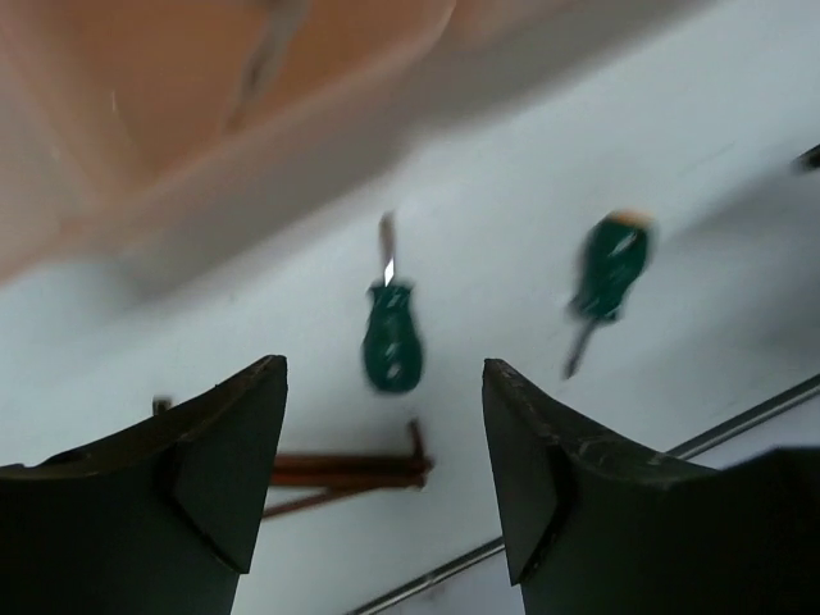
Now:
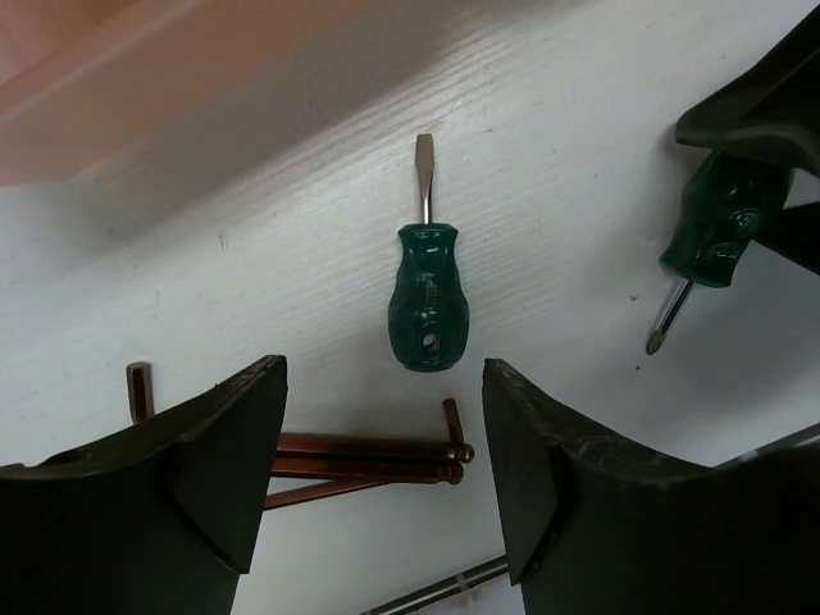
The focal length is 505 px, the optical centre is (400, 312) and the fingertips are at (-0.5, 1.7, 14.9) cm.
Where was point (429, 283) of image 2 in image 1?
[393, 326]
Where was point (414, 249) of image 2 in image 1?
[381, 299]
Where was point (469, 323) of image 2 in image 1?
[424, 358]
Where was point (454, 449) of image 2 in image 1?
[418, 462]
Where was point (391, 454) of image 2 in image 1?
[366, 467]
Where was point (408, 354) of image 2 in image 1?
[377, 382]
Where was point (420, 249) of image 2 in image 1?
[386, 299]
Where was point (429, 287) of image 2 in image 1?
[393, 328]
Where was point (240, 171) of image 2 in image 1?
[245, 247]
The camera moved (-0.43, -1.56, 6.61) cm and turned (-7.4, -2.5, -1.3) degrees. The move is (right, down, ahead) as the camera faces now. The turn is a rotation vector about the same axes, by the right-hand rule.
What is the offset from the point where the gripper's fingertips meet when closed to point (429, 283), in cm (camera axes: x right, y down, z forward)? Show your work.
Match in image 1: (393, 326)
Lens distortion: small
Without the rotation = (393, 326) rotated by (7.4, 2.5, 1.3) degrees = (416, 261)
Shift in y = 261 - 283 = -22 px
Pixels from centre = 261 - 312 = -51 px
Depth = (focal length * move down - pixels from centre * move ahead) / shift = (505 * (-1.56) - (-51) * 6.61) / (-22) = (-787.8 - (-337.11)) / (-22) = -450.69 / (-22) = 20.5 cm
Right of the camera = (x - centre x) * depth / focal length = (429 - 400) * 20.5 / 505 = 1.2 cm
Down from the camera = (y - centre y) * depth / focal length = (283 - 312) * 20.5 / 505 = -1.2 cm
Offset = (right, down, depth) - fingertips = (1.2, -1.2, 20.5) - (-0.5, 1.7, 14.9) = (1.7, -2.9, 5.6) cm
Between the fingers? no
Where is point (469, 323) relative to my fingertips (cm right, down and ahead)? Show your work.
Match in image 1: (424, 358)
Lens distortion: small
Without the rotation = (424, 358) rotated by (7.4, 2.5, 1.3) degrees = (446, 293)
Shift in y = 293 - 323 = -30 px
Pixels from centre = 293 - 312 = -19 px
Depth = (focal length * move down - pixels from centre * move ahead) / shift = (505 * (-1.56) - (-19) * 6.61) / (-30) = (-787.8 - (-125.59)) / (-30) = -662.21 / (-30) = 22.1 cm
Right of the camera = (x - centre x) * depth / focal length = (469 - 400) * 22.1 / 505 = 3.0 cm
Down from the camera = (y - centre y) * depth / focal length = (323 - 312) * 22.1 / 505 = 0.5 cm
Offset = (right, down, depth) - fingertips = (3.0, 0.5, 22.1) - (-0.5, 1.7, 14.9) = (3.5, -1.2, 7.2) cm
Between the fingers? no
